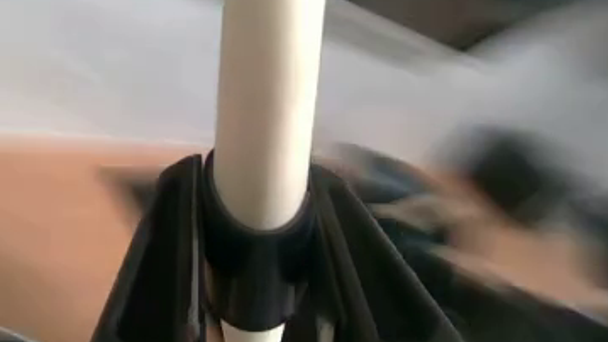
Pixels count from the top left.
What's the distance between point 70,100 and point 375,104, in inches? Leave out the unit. 28.2
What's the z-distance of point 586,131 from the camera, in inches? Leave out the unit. 58.4
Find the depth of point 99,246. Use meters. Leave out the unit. 0.717
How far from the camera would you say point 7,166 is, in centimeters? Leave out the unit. 72.5
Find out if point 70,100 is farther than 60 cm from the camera yes
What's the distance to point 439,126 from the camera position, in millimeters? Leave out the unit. 1523
